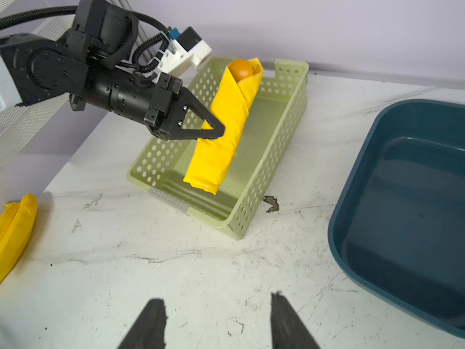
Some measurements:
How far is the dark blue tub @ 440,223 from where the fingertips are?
14.0 inches

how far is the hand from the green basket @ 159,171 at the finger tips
16.2 inches

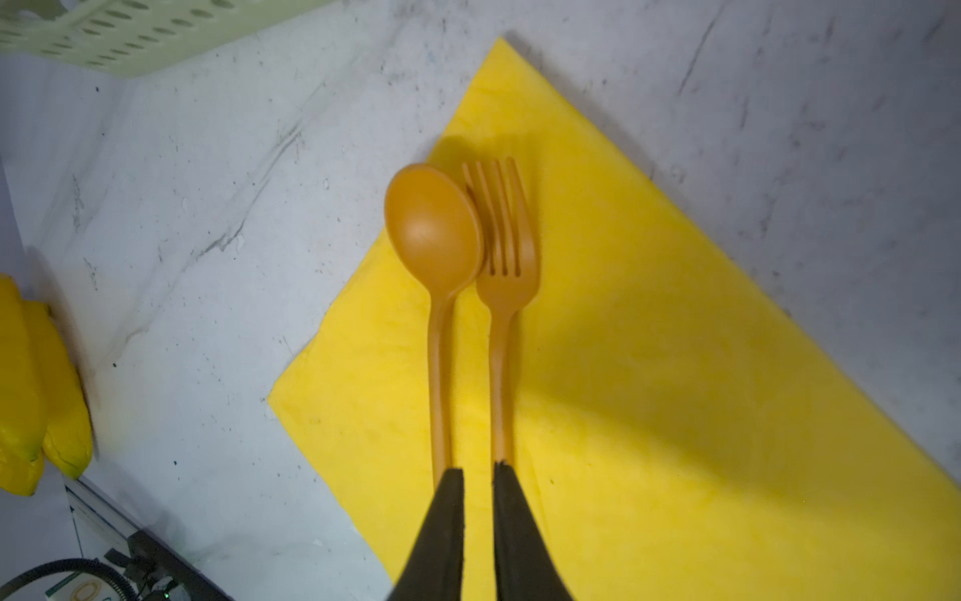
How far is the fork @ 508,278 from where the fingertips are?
2.4 inches

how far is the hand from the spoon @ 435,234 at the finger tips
2.9 inches

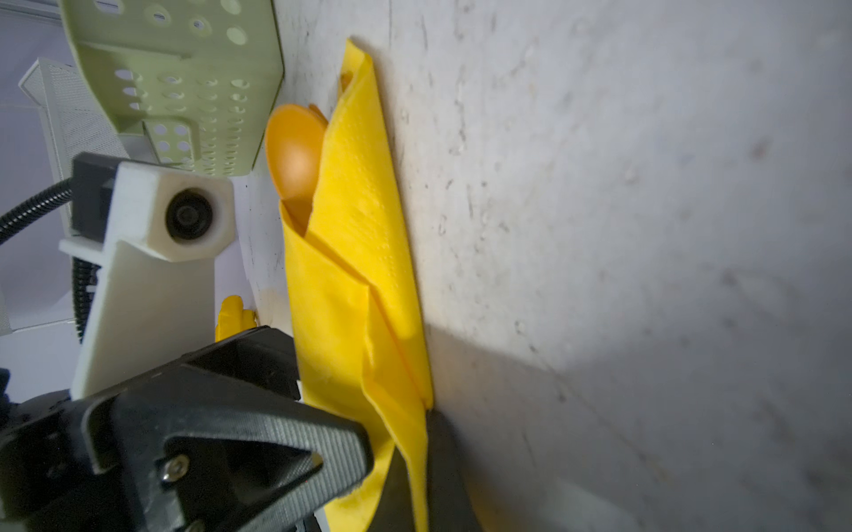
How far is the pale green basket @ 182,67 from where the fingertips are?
7.3 inches

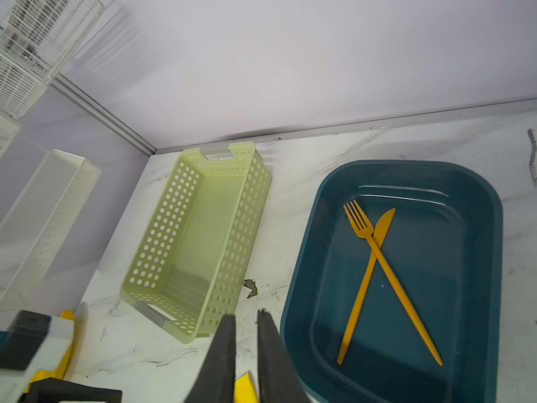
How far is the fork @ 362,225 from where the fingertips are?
10.4 inches

